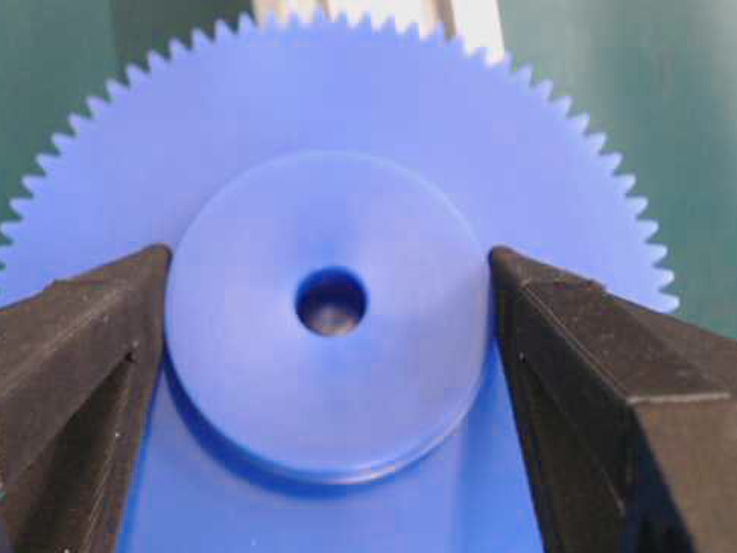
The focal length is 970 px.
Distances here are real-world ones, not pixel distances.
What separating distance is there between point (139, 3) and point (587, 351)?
0.16 metres

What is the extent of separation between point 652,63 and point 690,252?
0.140 ft

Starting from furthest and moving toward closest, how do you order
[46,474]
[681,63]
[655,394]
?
[681,63]
[46,474]
[655,394]

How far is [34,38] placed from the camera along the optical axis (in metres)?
0.23

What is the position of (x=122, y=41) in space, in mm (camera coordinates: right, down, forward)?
(-59, -56, 228)

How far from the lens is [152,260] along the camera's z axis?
0.485ft

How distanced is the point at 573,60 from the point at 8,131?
136 mm

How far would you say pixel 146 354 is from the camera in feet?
0.48

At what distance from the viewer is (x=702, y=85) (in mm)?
212

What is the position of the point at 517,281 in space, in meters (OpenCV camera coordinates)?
(0.022, 0.001, 0.141)

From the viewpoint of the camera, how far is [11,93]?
0.23 meters

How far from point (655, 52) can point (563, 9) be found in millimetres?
22

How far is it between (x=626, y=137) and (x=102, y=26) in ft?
0.41

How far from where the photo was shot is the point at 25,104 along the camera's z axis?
23.4 centimetres

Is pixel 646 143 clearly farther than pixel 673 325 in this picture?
Yes

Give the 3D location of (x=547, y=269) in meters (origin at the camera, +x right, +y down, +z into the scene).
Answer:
(0.028, -0.001, 0.150)

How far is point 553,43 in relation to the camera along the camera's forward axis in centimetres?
21.4

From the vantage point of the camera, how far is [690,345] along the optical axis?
113 millimetres

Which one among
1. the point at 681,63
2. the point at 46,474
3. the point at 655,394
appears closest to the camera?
the point at 655,394

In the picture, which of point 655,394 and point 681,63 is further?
point 681,63

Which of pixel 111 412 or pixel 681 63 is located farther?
pixel 681 63

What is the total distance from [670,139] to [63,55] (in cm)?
14.4

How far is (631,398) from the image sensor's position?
94 millimetres
